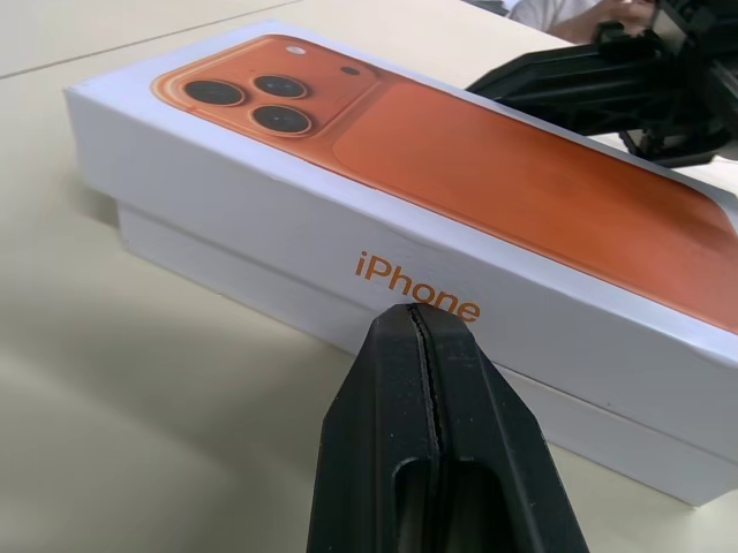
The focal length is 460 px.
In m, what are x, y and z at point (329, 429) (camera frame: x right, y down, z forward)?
(-0.006, 0.021, 0.064)

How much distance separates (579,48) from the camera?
16.0 cm

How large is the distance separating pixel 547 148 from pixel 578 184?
21 mm

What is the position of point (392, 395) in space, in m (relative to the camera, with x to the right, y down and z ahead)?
(0.003, 0.016, 0.063)

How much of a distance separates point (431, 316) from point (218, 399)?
55 mm

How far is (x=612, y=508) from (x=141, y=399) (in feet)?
0.38

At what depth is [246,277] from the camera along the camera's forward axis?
119mm

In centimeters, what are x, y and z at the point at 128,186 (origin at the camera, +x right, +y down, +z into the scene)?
(-6.0, -2.3, 11.2)

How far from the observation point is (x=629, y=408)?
3.99 inches

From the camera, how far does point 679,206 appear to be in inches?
5.36

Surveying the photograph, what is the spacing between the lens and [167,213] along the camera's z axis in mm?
114

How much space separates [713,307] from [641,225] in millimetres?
31

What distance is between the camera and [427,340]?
0.249 ft

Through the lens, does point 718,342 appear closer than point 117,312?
Yes

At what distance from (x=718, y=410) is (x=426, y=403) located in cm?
7.4

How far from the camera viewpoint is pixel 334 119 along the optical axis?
12.0cm

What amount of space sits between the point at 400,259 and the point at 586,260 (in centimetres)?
4.0

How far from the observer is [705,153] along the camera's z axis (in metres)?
0.17

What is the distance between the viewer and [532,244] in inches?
3.81
